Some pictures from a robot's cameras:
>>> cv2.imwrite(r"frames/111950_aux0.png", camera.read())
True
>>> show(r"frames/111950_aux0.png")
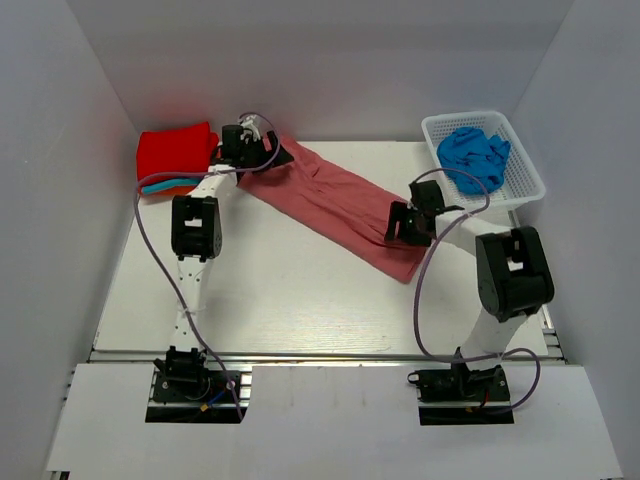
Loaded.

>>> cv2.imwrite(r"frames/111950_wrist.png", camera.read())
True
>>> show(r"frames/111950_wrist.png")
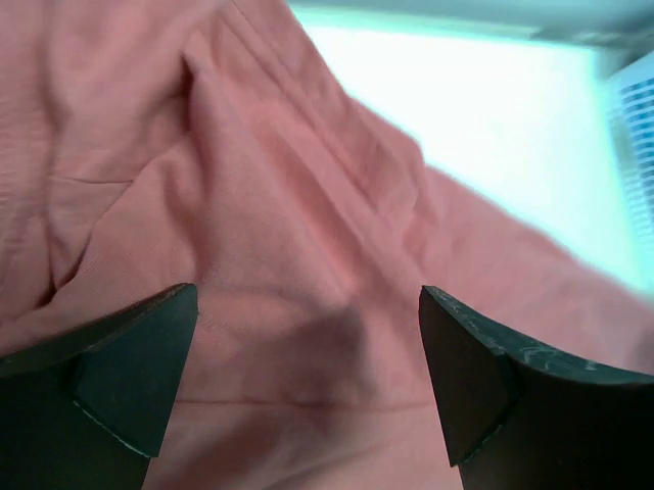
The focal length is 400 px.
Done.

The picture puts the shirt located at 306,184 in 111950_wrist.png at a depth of 19.1 cm.
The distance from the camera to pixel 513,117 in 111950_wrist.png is 32.1 cm.
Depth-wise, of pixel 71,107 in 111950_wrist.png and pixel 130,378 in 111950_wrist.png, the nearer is pixel 130,378 in 111950_wrist.png.
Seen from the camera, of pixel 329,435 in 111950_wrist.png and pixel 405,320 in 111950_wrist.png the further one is pixel 405,320 in 111950_wrist.png.
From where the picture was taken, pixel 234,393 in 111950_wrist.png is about 15.9 cm away.
